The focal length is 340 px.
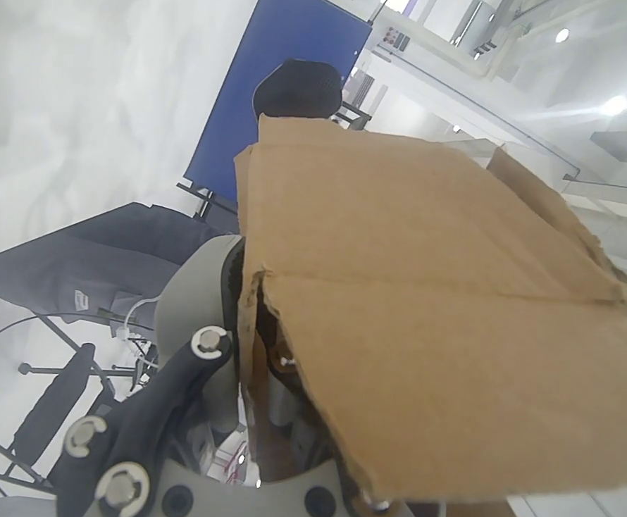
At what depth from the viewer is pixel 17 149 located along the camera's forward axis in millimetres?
163

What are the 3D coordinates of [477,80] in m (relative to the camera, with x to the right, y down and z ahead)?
(2.451, -2.676, 5.503)

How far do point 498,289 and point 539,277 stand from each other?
0.053 ft

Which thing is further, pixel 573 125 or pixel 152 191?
pixel 573 125

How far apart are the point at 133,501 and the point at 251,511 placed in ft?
0.067

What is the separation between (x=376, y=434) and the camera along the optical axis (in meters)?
0.066

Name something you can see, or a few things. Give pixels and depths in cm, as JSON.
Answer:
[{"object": "carton", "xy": [451, 293], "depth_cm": 9.5}]

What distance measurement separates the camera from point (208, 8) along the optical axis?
0.339 metres

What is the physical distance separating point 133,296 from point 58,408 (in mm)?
873

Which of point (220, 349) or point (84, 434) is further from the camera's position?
point (220, 349)

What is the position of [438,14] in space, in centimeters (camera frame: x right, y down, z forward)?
(204.7, -400.1, 586.1)

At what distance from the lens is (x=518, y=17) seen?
218.76 inches

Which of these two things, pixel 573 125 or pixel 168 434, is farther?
pixel 573 125

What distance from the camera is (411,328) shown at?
8.4cm

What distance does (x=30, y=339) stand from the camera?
1519 millimetres

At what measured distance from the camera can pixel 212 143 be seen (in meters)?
0.603

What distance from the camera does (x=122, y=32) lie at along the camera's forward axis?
8.35 inches

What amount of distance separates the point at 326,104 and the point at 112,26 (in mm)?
149
